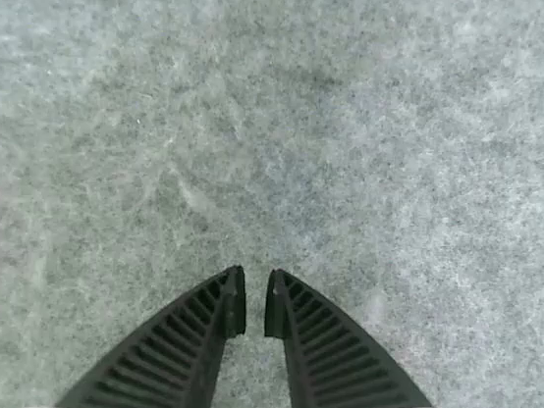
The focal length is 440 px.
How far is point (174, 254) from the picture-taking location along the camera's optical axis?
13.4cm

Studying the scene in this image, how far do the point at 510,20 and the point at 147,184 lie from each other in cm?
13.6

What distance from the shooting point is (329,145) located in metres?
0.143

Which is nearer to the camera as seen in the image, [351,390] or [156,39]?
[351,390]

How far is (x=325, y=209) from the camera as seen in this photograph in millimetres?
140

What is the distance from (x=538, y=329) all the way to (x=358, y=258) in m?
0.064

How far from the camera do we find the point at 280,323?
113 millimetres

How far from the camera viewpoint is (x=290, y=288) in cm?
11.7

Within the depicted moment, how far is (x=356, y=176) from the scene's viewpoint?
14.3 centimetres

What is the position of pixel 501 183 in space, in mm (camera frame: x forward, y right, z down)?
(148, 77, -7)

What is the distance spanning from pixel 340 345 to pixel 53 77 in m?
0.113

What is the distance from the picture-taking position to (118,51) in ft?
0.454

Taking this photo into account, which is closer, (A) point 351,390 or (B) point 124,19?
(A) point 351,390

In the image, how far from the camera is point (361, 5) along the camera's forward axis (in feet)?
0.491

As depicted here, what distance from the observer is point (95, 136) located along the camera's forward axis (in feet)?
0.442

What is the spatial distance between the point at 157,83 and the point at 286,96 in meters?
0.040

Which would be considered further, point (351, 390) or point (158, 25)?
point (158, 25)

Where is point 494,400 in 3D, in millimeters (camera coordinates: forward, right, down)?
(139, 71, 63)

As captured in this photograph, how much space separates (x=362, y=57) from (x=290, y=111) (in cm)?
3.1

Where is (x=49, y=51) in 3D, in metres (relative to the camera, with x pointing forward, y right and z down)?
(0.136, -0.067, -0.046)

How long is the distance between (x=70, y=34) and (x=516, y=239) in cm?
15.6
